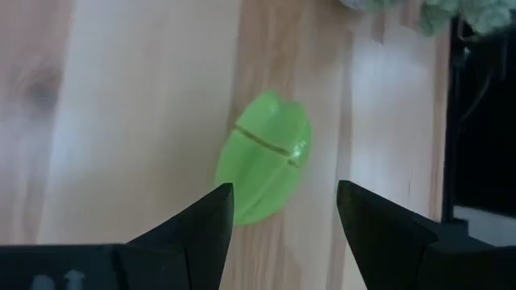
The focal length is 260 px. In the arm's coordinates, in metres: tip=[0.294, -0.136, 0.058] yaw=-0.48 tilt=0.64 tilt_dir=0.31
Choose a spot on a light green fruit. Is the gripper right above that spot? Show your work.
Light green fruit: pixel (266, 150)
Where the gripper would land: (255, 189)
Offset right in the picture ≈ 0.003 m
Offset up in the picture ≈ 0.020 m
Picture right, in the arm's axes = (cos(yaw), sin(yaw)) = (cos(-0.48), sin(-0.48)) = (0.887, -0.462)
Picture up, in the arm's axes = (-sin(yaw), cos(yaw)) = (0.462, 0.887)
Move = offset right × picture right + offset up × picture up = 0.003 × (0.887, -0.462) + 0.020 × (0.462, 0.887) = (0.012, 0.016) m
Goal = tip + move = (0.294, -0.136) + (0.012, 0.016) = (0.306, -0.120) m
Length of the move = √(0.012² + 0.016²) = 0.02000 m
Lined up (within 0.02 m)? 0.02000 ≥ 0.02, so no
